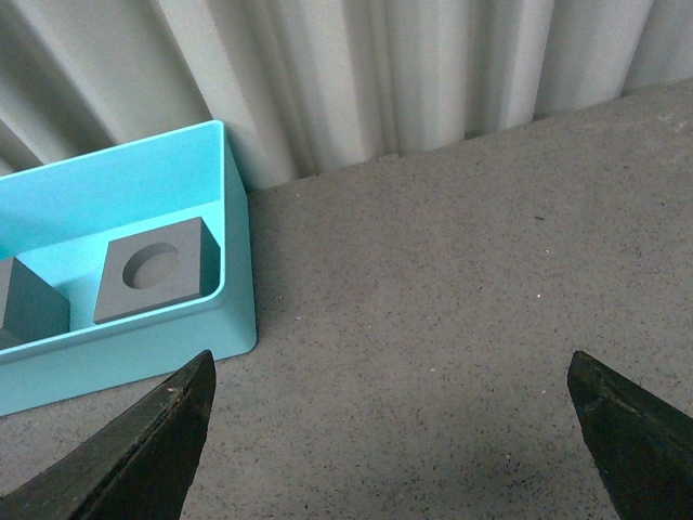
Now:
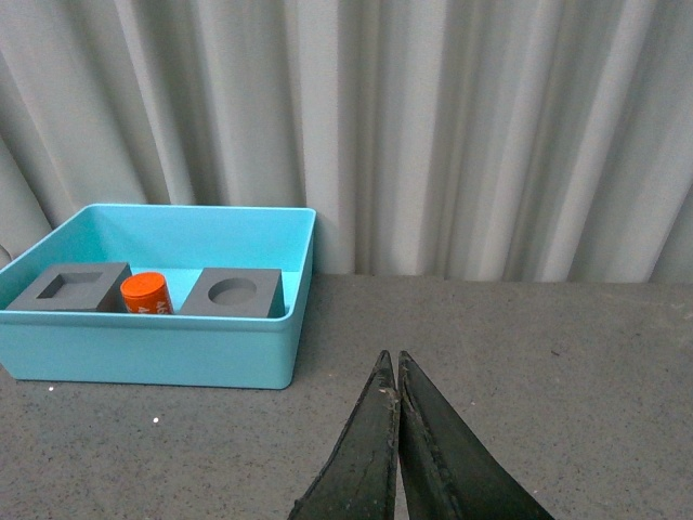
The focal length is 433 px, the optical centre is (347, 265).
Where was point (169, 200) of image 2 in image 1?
[38, 160]
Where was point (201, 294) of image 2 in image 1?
[115, 280]
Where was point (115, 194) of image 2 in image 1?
out of view
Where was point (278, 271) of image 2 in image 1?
[198, 220]
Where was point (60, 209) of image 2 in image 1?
out of view
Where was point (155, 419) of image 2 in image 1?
hidden
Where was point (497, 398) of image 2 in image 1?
[485, 292]
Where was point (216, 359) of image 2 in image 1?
[160, 350]
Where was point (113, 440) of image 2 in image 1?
hidden
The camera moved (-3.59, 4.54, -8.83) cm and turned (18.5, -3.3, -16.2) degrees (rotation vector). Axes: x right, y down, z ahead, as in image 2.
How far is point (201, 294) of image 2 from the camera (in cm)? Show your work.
Same point in image 1: (115, 280)
Lens distortion: small
Without the rotation = (115, 280) rotated by (-18.5, 3.3, 16.2) degrees = (123, 357)
Shift in x = 123 − 201 = -78 px
Pixels from centre = 123 − 347 = -224 px
Depth = (focal length × move right − pixels from centre × move ahead) ÷ shift = (433 × (-3.59) − (-224) × (-8.83)) ÷ (-78) = (-1554.47 − 1977.92) ÷ (-78) = -3532.39 ÷ (-78) = 45.3 cm
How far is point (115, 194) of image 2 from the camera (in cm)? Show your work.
Same point in image 1: out of view, so can't triangulate
Depth ≈ 58.7 cm
